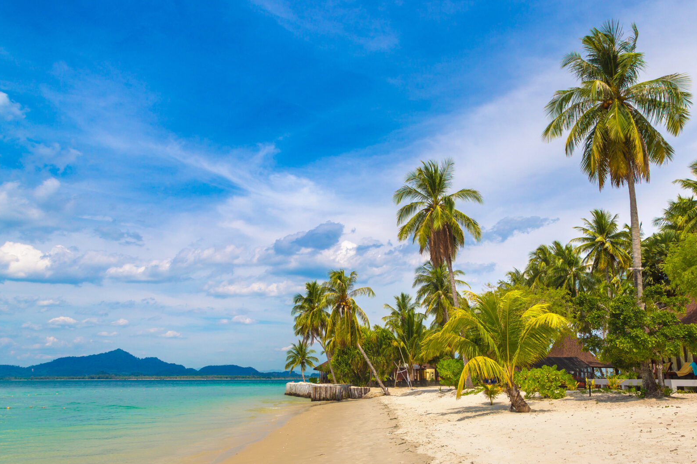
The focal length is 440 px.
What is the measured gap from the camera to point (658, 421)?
848 centimetres

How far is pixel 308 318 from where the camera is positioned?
40.9m

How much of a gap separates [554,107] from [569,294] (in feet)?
37.4

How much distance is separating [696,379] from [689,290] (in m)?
2.94

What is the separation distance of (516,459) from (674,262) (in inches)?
494

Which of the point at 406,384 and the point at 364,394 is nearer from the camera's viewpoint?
the point at 364,394

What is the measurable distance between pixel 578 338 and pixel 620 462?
10.2 m

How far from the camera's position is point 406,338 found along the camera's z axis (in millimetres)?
37332

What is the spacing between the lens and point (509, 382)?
1245 centimetres

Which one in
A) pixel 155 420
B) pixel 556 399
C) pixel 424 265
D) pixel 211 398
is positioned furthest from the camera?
pixel 211 398

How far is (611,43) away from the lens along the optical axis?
16429mm

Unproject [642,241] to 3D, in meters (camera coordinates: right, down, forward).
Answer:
(19.58, 0.72, 29.77)

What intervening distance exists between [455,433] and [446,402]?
922cm

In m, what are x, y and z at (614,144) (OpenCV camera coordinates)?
(9.59, -3.13, 16.28)

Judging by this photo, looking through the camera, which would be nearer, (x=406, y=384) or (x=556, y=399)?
(x=556, y=399)

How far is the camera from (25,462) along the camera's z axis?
12017 mm

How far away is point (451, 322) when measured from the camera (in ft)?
43.8

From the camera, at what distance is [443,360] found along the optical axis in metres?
27.6

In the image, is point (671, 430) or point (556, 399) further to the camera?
point (556, 399)

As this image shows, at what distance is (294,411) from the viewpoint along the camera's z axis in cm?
2717

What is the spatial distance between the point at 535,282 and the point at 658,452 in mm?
32586

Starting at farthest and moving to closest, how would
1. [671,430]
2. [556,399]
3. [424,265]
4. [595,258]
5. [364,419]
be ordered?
[424,265], [595,258], [364,419], [556,399], [671,430]

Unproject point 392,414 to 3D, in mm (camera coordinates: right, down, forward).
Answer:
(1823, 7689, 18287)
